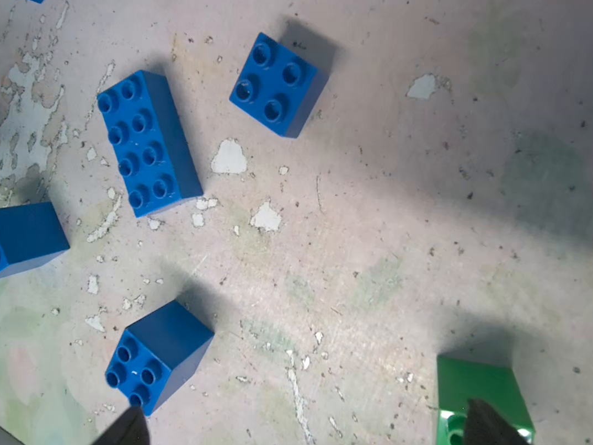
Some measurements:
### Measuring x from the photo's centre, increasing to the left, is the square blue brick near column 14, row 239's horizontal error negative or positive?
positive

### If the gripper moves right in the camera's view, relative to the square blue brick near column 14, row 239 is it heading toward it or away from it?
away from it

